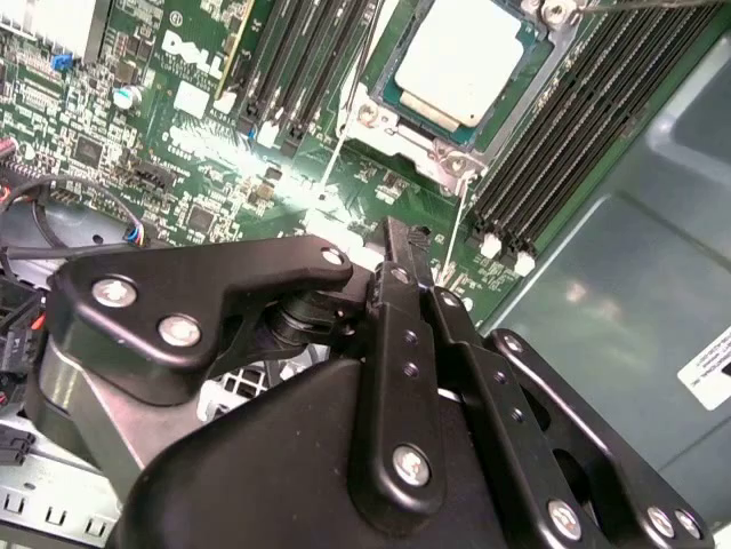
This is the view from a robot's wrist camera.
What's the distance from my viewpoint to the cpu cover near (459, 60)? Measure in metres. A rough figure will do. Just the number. 0.18
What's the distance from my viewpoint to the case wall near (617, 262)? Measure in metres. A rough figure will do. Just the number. 0.19
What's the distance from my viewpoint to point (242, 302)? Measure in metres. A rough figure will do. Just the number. 0.09
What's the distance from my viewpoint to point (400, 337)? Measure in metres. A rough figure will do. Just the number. 0.09
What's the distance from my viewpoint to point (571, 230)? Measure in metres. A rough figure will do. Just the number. 0.22
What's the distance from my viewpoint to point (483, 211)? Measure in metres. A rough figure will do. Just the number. 0.22
